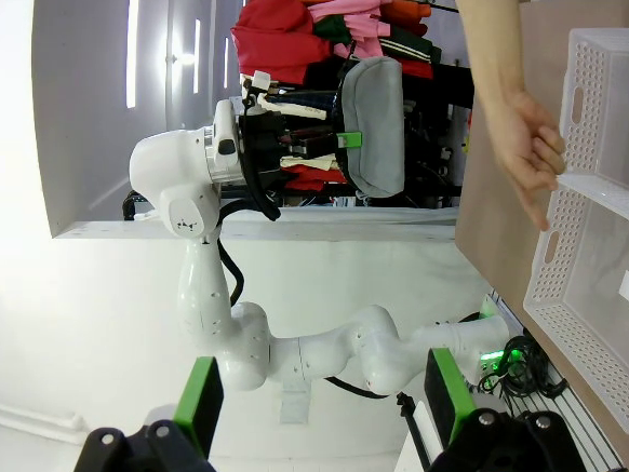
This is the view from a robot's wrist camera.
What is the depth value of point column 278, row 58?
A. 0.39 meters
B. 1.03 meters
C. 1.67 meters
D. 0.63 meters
C. 1.67 meters
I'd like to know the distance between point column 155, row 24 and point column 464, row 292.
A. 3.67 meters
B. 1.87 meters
A. 3.67 meters
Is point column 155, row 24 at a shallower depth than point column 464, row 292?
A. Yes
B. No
B. No
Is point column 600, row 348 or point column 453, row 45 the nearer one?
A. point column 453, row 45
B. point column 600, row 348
B. point column 600, row 348
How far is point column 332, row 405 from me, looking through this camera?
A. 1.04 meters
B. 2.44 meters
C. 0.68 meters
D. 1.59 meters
B. 2.44 meters
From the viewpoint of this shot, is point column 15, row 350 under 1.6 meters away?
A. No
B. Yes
A. No
